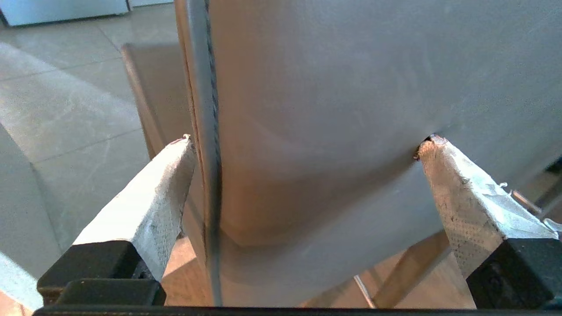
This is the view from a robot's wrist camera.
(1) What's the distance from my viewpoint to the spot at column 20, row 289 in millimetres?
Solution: 453
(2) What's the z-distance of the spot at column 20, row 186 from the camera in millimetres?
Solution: 685
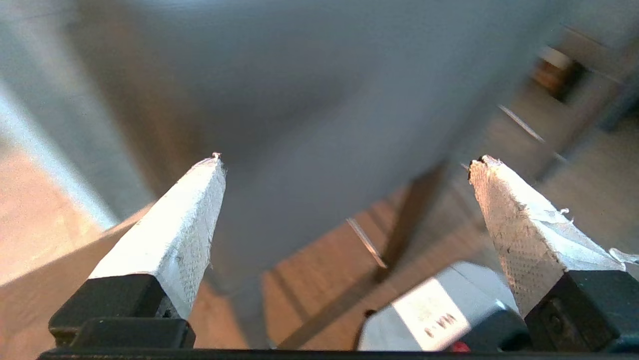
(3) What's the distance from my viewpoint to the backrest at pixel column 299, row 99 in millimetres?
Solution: 165
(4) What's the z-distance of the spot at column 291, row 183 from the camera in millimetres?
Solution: 220
